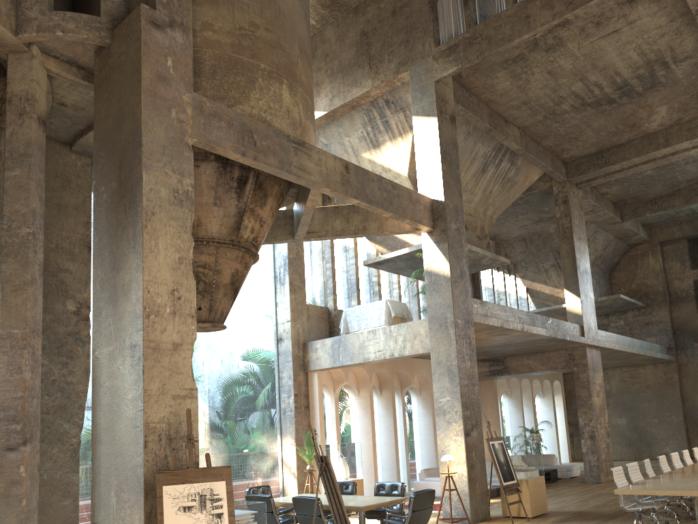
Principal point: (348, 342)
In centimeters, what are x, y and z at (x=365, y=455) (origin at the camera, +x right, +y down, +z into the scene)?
(43, 299, 1595)

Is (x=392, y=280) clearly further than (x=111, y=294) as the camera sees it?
Yes

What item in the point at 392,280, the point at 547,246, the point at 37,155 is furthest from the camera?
the point at 547,246

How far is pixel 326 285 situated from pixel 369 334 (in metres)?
3.06

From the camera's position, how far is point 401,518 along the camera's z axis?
8928 millimetres

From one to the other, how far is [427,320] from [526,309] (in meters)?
13.6

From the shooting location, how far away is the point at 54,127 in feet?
28.9

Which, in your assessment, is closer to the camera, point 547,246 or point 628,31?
point 628,31

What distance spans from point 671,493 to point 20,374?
27.1 ft

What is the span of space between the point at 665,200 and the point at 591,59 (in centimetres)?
1014

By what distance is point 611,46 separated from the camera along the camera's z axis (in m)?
12.4

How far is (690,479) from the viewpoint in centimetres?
932

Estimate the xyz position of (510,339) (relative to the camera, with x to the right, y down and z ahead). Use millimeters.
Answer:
(4022, -91, 14945)

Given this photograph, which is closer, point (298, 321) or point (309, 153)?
point (309, 153)

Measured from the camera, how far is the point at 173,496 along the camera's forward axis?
18.1 feet

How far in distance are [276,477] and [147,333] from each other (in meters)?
47.2

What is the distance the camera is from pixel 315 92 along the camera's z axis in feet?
48.1

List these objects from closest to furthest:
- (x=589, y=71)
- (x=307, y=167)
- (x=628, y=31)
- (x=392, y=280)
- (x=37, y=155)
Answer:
1. (x=37, y=155)
2. (x=307, y=167)
3. (x=628, y=31)
4. (x=589, y=71)
5. (x=392, y=280)

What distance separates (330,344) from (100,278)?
7994 millimetres

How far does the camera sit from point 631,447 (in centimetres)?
2464

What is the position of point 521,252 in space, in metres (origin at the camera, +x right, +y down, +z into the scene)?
(6.84, -3.60, 23.71)

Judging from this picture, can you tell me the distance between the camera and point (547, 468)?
18.7 meters

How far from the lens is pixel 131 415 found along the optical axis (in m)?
5.96
